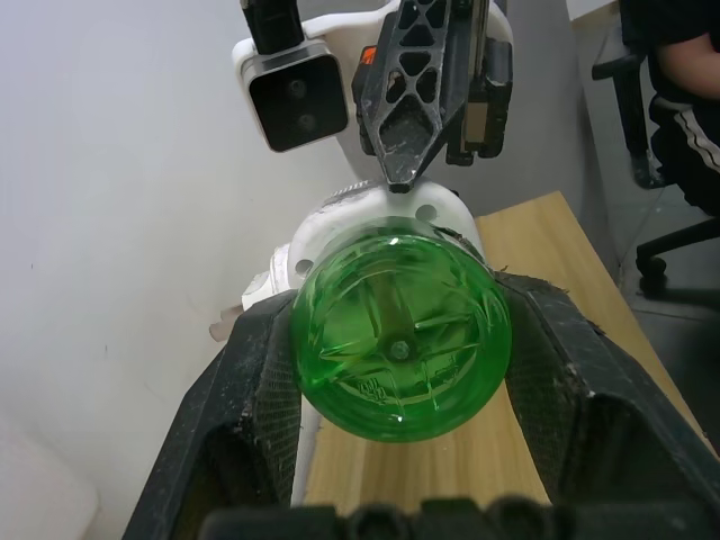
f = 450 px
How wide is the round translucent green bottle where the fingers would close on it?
4.5 centimeters
